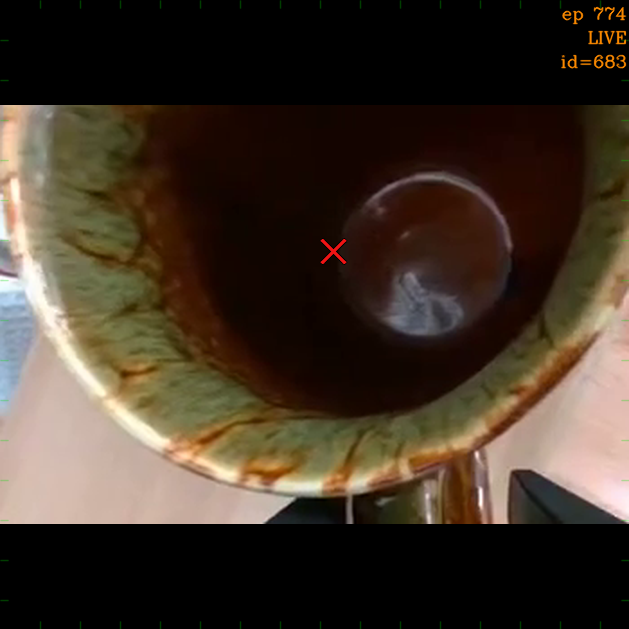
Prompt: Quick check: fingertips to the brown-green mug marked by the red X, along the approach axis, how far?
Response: 49 mm

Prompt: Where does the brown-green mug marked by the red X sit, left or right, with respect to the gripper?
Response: Left

